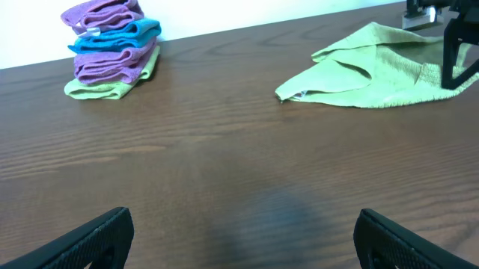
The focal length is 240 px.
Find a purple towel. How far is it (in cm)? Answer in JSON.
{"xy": [100, 66], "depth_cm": 39.8}
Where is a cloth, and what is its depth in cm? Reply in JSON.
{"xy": [376, 70], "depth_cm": 38.2}
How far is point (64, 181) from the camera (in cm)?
29.3
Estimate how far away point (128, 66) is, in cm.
40.9
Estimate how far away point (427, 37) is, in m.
0.429
